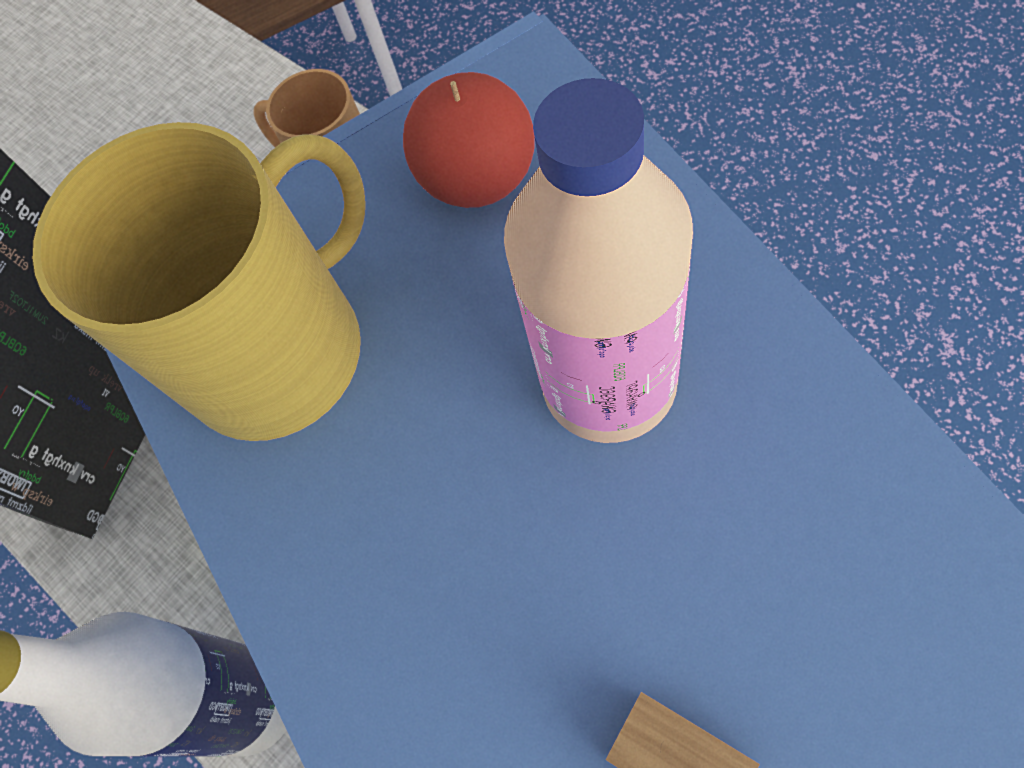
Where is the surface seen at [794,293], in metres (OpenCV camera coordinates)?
(0.130, -0.042, 0.398)

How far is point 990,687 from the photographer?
1.062ft

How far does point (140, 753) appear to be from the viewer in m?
0.49

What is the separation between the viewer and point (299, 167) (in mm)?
466

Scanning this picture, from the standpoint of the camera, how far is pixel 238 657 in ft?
1.87

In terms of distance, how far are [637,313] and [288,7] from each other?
55.65 inches

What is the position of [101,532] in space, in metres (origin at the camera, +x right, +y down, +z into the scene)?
(-0.341, 0.124, 0.720)

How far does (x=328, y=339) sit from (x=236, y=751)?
0.36 meters

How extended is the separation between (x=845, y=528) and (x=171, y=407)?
311 mm

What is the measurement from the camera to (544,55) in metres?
0.47

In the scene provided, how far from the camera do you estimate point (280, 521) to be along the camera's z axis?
15.26 inches

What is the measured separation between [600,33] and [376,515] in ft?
5.94

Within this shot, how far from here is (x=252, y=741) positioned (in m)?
0.60

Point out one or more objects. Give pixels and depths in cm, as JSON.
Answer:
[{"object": "mug", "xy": [178, 246], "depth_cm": 39.4}, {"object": "block", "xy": [669, 742], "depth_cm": 31.6}]

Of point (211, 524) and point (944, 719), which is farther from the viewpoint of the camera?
point (211, 524)

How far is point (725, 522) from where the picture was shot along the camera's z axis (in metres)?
0.36

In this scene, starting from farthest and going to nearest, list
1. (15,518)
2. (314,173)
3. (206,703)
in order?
(15,518), (206,703), (314,173)

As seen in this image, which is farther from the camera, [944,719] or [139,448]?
[139,448]
